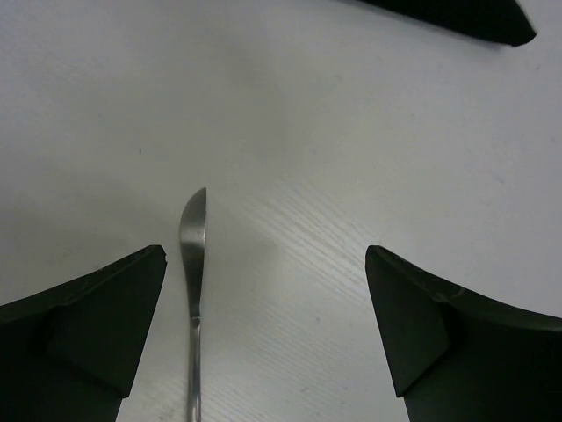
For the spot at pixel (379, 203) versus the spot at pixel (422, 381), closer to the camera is the spot at pixel (422, 381).
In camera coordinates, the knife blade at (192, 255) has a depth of 206 millimeters.
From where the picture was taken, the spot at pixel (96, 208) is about 194 millimeters away.
